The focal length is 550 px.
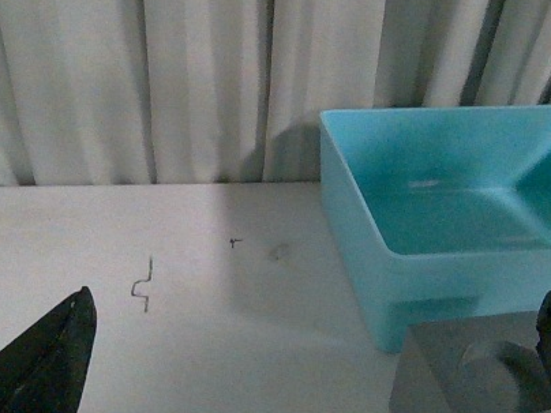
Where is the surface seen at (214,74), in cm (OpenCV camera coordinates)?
(-6.1, -13.3, 54.1)

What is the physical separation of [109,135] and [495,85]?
41.4 centimetres

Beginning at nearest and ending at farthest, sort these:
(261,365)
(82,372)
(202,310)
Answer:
1. (82,372)
2. (261,365)
3. (202,310)

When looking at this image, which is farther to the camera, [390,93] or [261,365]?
[390,93]

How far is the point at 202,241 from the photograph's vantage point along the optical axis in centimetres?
53.5

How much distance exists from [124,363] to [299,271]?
0.175 meters

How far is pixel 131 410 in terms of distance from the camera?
37.8cm

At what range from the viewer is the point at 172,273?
1.628ft

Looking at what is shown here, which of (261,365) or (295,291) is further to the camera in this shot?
(295,291)

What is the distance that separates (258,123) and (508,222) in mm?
283

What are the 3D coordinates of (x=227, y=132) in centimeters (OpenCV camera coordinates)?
(-5.3, -8.0, 58.9)

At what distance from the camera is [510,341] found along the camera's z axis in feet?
1.085

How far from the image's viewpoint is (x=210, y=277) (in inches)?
19.42

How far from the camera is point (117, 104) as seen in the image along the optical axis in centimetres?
55.1

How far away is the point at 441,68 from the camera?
55.9cm

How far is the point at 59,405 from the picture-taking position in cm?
8.6

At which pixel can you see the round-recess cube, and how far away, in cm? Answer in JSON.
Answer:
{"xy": [488, 406], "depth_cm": 29.2}

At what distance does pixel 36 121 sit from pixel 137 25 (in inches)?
5.86
